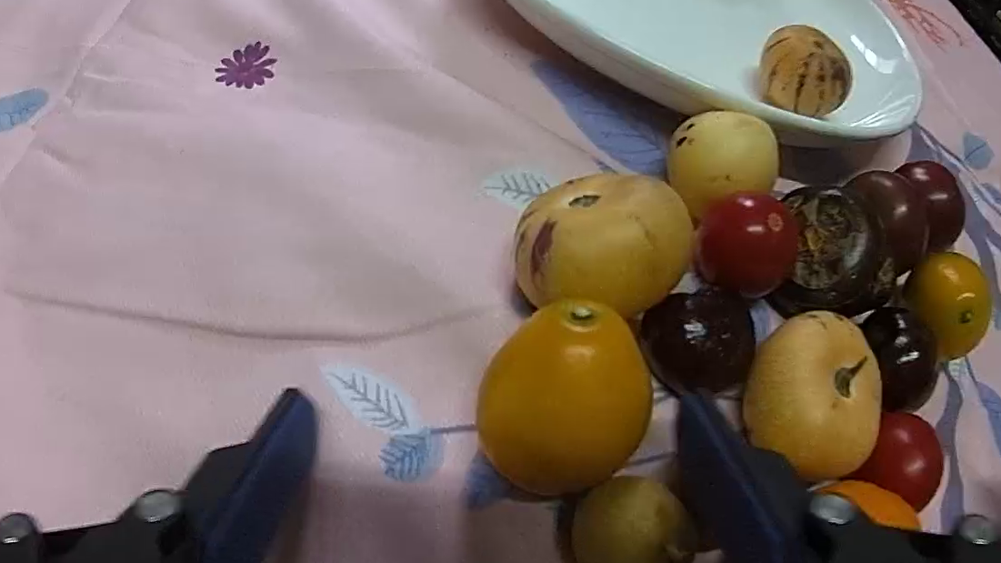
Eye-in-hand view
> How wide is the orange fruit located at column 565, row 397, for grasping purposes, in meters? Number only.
0.040
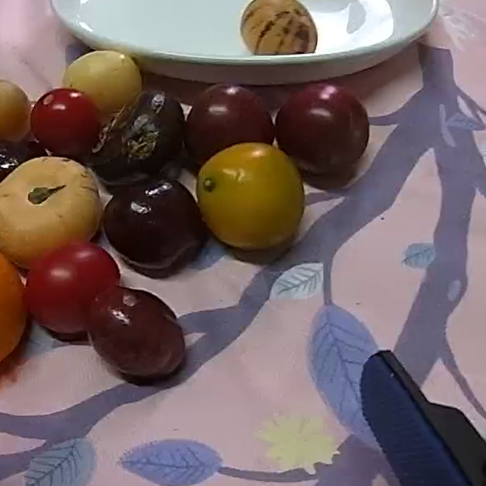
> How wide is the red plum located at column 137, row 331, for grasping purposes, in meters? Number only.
0.034
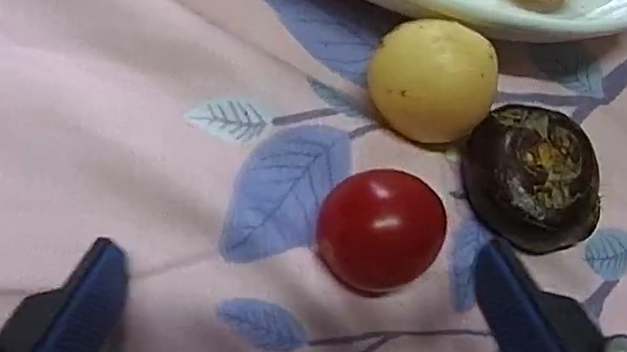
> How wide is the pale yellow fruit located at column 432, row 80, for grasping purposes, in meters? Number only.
0.036
